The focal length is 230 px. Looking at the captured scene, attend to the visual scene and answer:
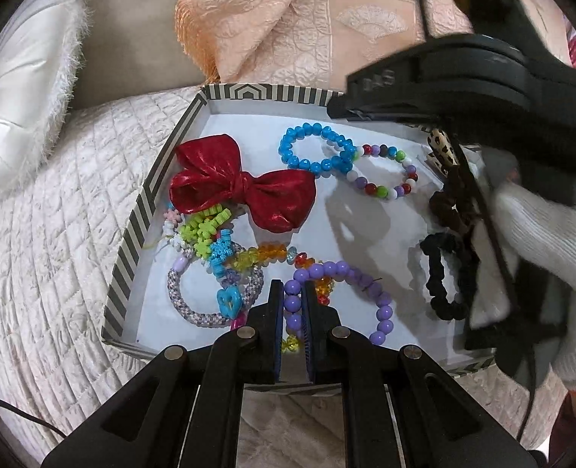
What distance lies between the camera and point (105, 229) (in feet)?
0.51

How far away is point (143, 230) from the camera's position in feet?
0.42

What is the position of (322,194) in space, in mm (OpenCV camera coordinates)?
(26, -29, 172)

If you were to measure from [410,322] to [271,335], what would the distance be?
0.11 m

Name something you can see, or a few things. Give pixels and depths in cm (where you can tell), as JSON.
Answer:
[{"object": "blue bead bracelet", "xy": [316, 151]}, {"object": "purple bead bracelet", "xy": [369, 284]}, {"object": "black scrunchie", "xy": [445, 277]}, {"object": "multicolour bead bracelet", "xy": [385, 172]}, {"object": "red bow", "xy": [242, 189], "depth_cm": 14.5}, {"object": "striped-rimmed tray", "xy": [131, 242], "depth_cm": 11.7}]

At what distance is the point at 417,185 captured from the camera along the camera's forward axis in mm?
186

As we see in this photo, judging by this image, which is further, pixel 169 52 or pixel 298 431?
pixel 169 52

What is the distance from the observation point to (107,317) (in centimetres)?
9.2

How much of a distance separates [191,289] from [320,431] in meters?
0.12

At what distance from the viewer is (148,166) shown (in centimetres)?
18.1

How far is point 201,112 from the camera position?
0.19m

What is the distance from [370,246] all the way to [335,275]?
1.41 inches

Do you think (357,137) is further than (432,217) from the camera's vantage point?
Yes

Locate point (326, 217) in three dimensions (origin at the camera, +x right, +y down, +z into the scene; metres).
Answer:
(0.027, -0.012, 0.164)

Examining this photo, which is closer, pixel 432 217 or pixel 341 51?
pixel 432 217

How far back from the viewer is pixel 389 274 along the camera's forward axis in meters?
0.15

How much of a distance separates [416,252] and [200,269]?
15.3cm

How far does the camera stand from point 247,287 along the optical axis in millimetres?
134
